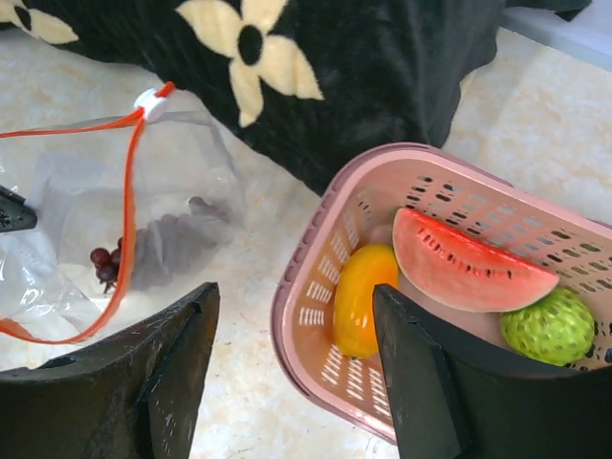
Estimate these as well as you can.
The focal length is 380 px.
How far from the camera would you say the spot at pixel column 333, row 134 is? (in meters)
0.342m
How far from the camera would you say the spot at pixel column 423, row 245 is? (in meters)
0.363m
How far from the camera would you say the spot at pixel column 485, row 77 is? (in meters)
0.458m
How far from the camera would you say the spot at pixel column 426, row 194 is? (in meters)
0.329m
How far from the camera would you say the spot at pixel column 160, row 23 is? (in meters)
0.367m
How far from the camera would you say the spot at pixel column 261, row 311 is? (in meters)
0.438m
